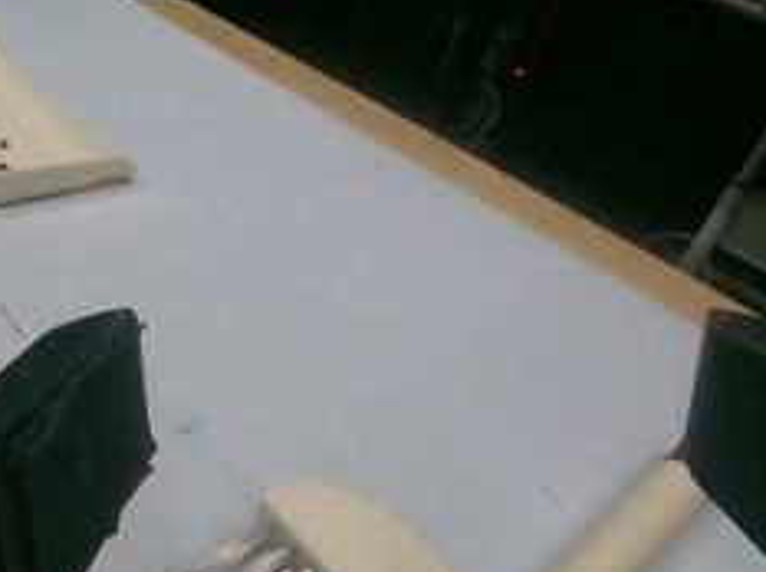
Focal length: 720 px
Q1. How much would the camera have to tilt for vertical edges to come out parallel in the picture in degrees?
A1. around 33 deg

